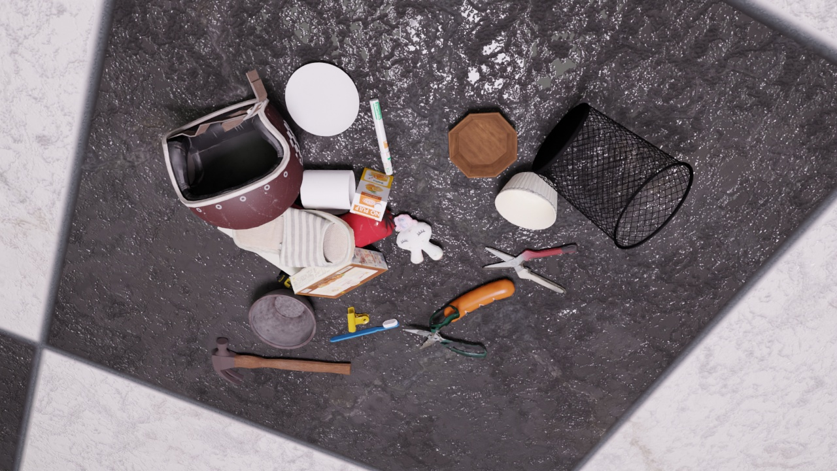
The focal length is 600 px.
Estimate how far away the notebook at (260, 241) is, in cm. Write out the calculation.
Edges: (218, 229), (284, 215)
Physical span ≈ 13.5 cm
Span in the image = sqrt((284 - 218)^2 + (229 - 215)^2) = 67 px
Depth = focal length * physical span / span in the image = 600 * 13.5 / 67 = 120.9 cm
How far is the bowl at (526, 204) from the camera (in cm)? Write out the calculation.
Edges: (494, 201), (557, 201)
Physical span ≈ 11.7 cm
Span in the image = 557 - 494 = 63 px
Depth = focal length * physical span / span in the image = 600 * 11.7 / 63 = 111.4 cm
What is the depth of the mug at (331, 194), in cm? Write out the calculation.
Edges: (300, 191), (355, 191)
Physical span ≈ 10.7 cm
Span in the image = 355 - 300 = 55 px
Depth = focal length * physical span / span in the image = 600 * 10.7 / 55 = 116.7 cm
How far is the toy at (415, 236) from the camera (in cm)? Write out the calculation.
Edges: (398, 215), (422, 262)
Physical span ≈ 10.6 cm
Span in the image = sqrt((422 - 398)^2 + (262 - 215)^2) = 53 px
Depth = focal length * physical span / span in the image = 600 * 10.6 / 53 = 120.0 cm
